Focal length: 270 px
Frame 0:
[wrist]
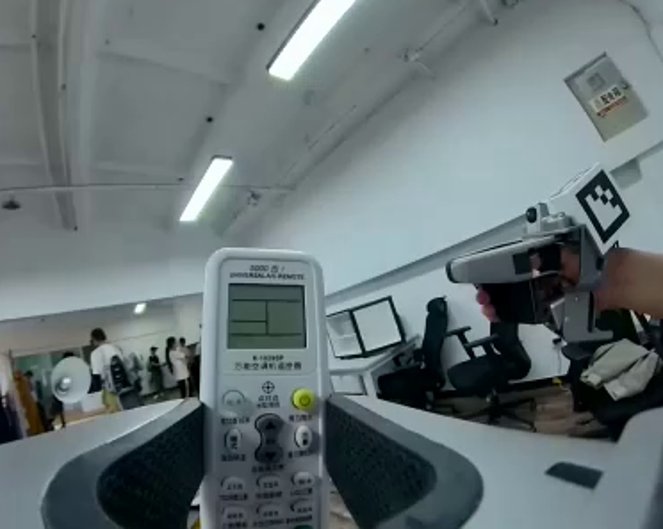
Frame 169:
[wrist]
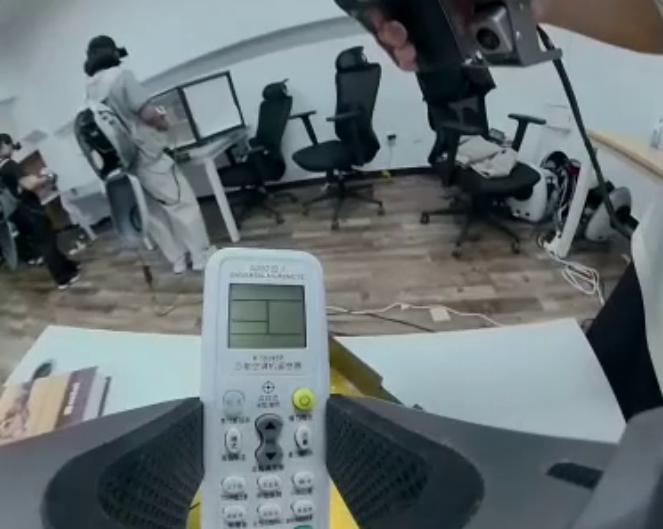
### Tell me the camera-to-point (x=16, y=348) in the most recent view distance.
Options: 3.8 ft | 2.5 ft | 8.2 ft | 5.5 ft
3.8 ft

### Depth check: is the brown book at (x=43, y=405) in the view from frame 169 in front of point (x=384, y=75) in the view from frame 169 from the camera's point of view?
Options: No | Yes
Yes

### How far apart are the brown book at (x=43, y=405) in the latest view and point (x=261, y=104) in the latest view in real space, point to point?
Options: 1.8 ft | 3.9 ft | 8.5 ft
8.5 ft

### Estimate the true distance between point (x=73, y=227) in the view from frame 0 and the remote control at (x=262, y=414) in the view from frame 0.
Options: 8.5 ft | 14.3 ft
14.3 ft

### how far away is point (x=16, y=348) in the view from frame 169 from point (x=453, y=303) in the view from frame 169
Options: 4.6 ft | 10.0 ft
10.0 ft

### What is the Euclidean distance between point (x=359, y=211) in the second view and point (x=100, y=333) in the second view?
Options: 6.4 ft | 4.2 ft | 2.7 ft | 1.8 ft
6.4 ft

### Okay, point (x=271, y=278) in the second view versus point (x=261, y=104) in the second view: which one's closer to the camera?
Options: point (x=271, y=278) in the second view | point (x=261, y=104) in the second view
point (x=271, y=278) in the second view

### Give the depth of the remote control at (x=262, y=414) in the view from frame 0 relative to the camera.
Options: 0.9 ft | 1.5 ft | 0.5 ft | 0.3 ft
0.3 ft

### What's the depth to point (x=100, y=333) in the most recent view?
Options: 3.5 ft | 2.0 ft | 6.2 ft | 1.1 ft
1.1 ft

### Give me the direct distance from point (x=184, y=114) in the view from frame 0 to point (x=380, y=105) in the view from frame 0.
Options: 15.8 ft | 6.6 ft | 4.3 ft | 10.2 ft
6.6 ft

